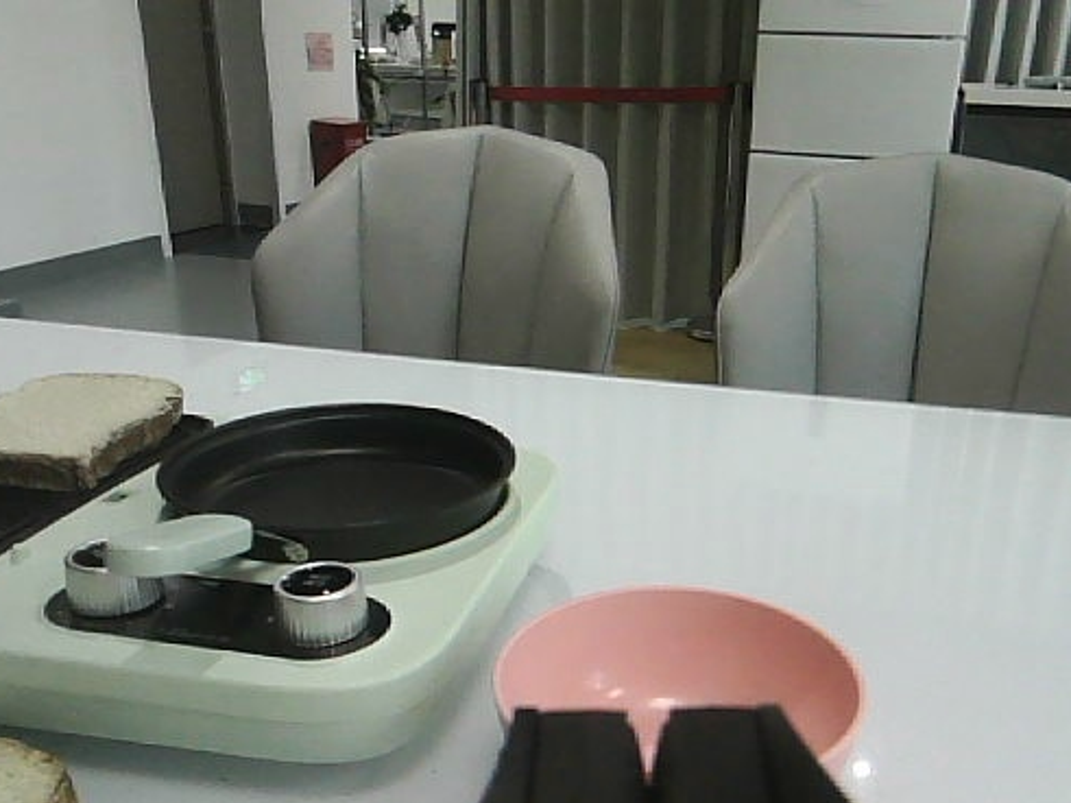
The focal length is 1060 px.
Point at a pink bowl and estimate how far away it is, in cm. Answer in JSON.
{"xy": [646, 653], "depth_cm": 43.7}
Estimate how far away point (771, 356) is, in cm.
125.7
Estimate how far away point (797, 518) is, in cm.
65.8
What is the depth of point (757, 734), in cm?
11.3
